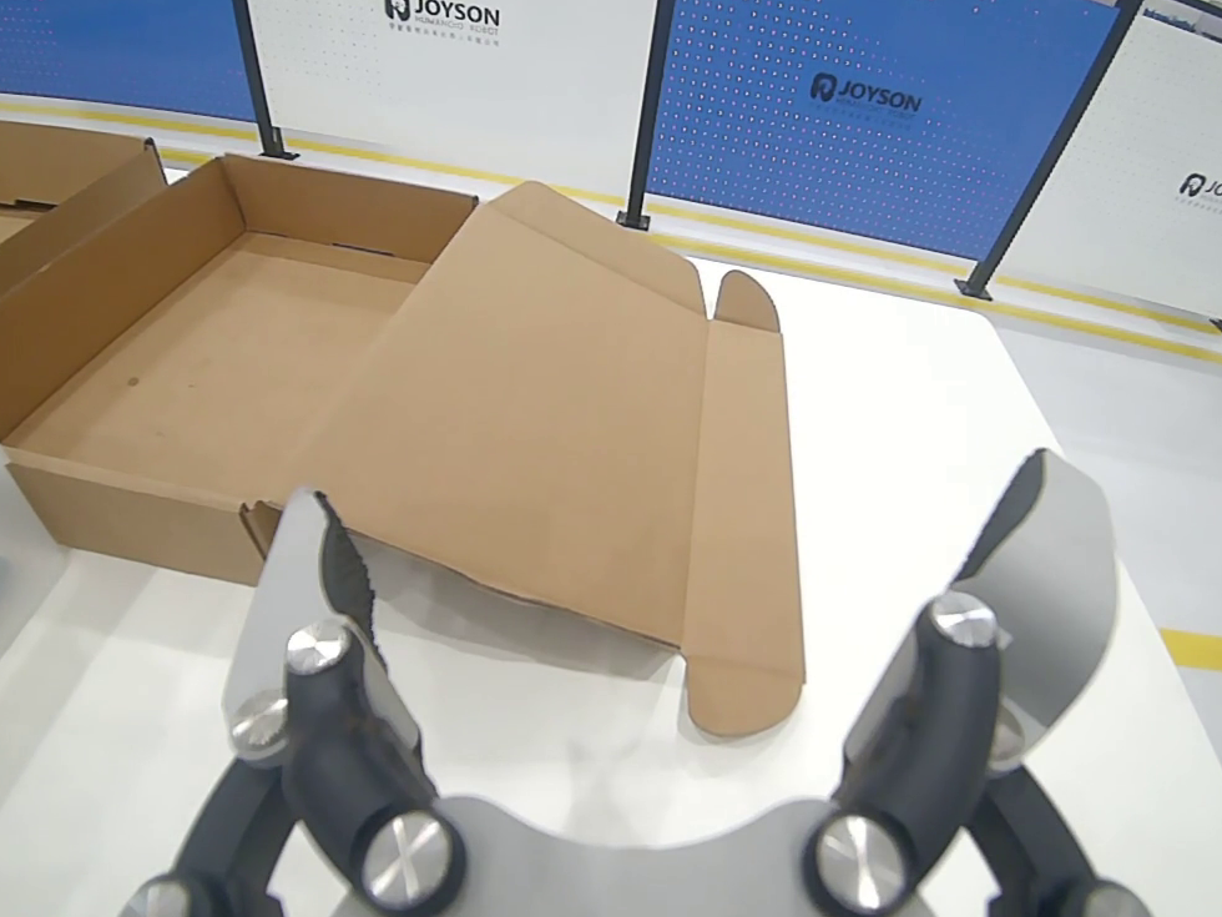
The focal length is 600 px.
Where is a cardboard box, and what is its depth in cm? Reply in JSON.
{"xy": [516, 396], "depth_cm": 34.8}
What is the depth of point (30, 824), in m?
0.21
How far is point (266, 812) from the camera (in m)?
0.08
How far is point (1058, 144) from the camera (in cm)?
211.6
